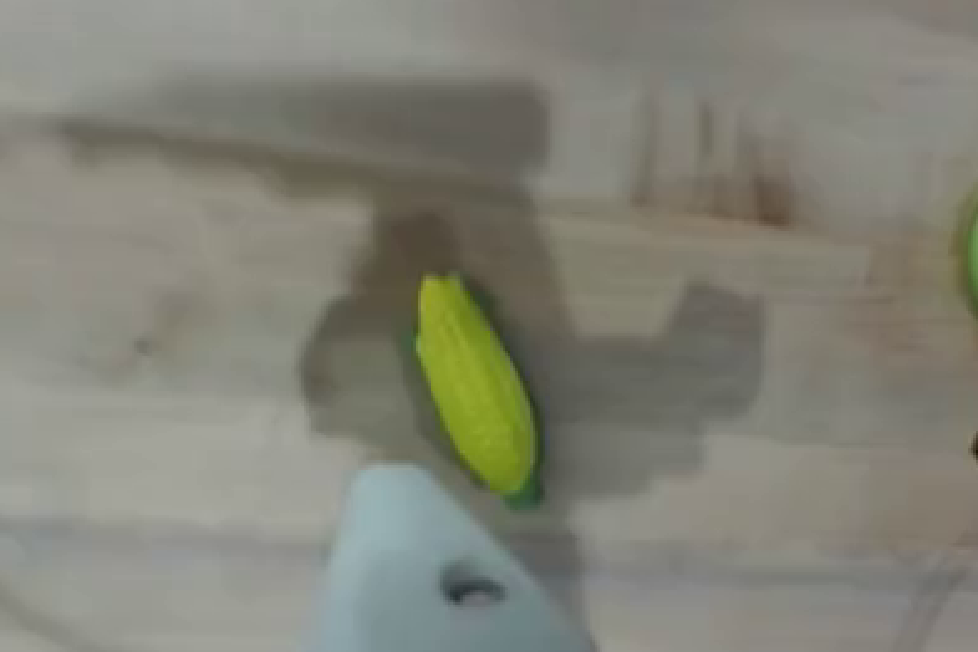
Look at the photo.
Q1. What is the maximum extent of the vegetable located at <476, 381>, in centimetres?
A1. 9.8 cm.

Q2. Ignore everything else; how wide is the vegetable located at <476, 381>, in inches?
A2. 1.4 in.

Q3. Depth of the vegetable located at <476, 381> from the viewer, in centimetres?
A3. 33.3 cm.

